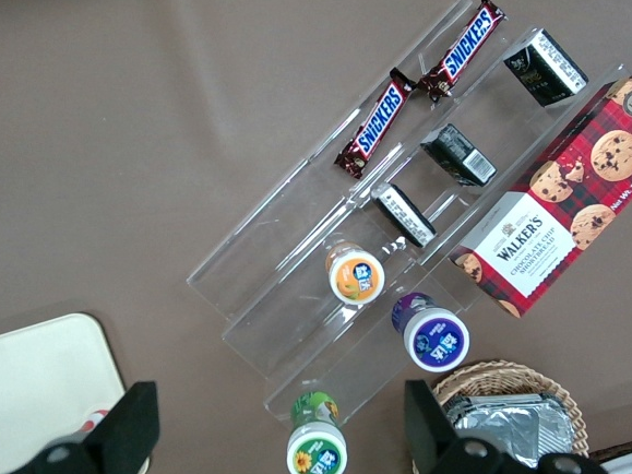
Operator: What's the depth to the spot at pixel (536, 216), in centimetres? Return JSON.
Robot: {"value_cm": 42.0}
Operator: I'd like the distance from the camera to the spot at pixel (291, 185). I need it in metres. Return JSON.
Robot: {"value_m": 0.571}
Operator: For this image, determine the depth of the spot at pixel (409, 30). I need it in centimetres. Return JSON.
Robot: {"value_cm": 56.2}
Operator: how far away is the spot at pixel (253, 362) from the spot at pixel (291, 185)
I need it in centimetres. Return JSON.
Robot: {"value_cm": 24.7}
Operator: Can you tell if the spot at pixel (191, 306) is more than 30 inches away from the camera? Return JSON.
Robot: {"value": false}
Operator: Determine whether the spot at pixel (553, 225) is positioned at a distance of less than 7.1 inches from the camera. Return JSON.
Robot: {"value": false}
